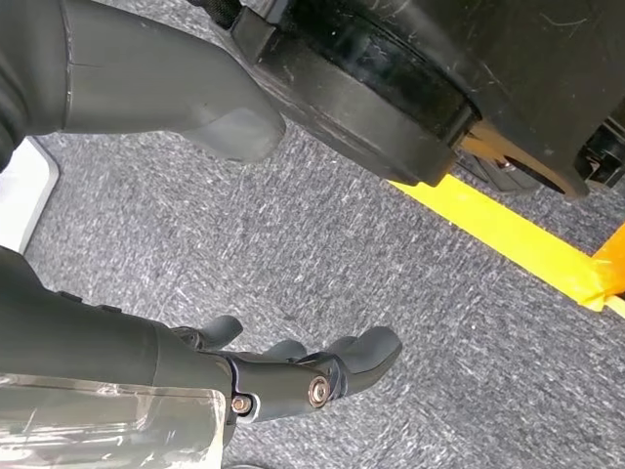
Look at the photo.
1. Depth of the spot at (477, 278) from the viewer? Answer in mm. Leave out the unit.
629
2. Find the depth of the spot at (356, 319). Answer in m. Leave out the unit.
0.705
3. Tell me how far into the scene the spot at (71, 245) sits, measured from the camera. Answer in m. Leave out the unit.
1.003
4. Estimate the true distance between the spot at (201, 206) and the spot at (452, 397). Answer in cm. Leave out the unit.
56.3
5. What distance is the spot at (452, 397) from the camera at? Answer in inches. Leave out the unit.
25.4
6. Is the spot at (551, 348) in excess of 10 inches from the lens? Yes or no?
Yes.
